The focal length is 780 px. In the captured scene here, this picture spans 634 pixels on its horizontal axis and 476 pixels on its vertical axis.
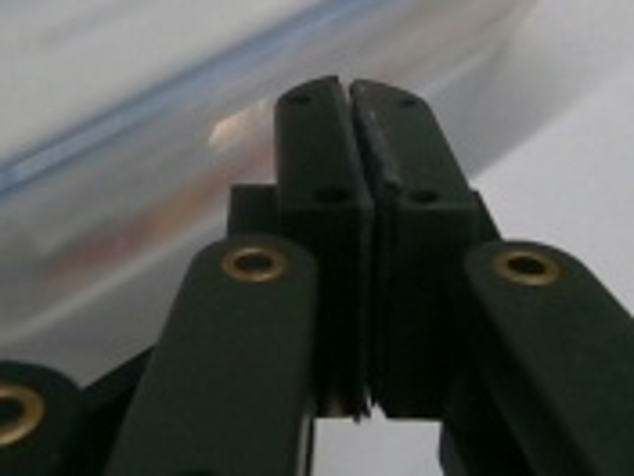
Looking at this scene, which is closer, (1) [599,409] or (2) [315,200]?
(1) [599,409]

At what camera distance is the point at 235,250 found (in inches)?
3.16

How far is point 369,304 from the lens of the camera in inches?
3.50

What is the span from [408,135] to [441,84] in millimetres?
125

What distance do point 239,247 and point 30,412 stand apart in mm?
27

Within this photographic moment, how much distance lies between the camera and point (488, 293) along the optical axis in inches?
2.90

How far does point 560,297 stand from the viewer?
0.073 meters

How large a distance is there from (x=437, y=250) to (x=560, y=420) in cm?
2.8

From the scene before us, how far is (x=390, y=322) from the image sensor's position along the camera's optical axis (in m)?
0.086

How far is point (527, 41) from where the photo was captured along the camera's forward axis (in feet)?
0.758

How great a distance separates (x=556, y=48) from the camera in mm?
233

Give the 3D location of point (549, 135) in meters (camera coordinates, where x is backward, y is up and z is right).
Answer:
(-0.218, 0.029, 0.065)

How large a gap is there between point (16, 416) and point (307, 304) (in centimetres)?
2.6

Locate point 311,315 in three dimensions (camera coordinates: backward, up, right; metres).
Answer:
(-0.071, -0.007, -0.001)

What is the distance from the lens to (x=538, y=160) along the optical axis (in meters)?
0.214

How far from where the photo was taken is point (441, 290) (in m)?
0.085

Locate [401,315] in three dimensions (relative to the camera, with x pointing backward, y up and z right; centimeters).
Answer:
(-8.6, -0.8, 0.9)

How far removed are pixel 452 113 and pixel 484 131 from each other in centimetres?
1.0

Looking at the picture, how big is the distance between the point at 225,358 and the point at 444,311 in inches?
1.16
